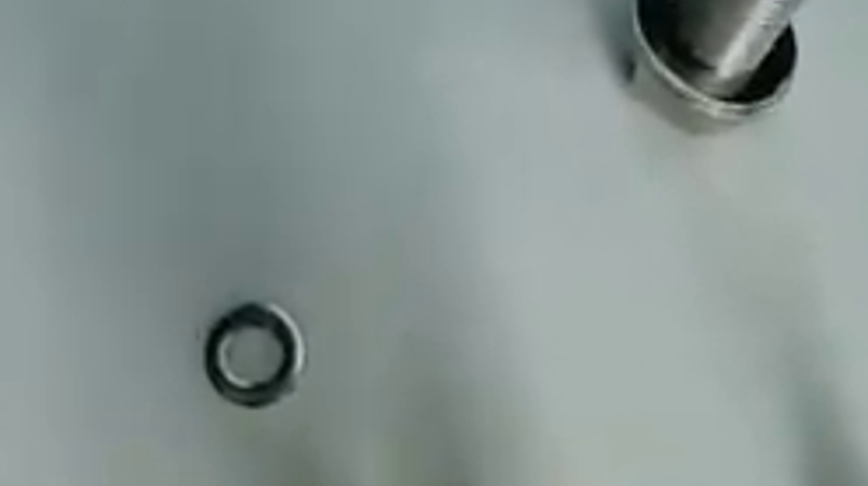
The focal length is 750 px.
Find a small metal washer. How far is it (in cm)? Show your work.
Location: (253, 319)
Edges: (253, 302), (253, 407)
Apparent size = 407 - 302 = 105 px
Real size ~ 1.9 cm
Depth = focal length * real size / apparent size = 750 * 1.9 / 105 = 13.6 cm
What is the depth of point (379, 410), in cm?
13.0
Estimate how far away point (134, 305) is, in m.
0.136
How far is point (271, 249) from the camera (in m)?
0.138
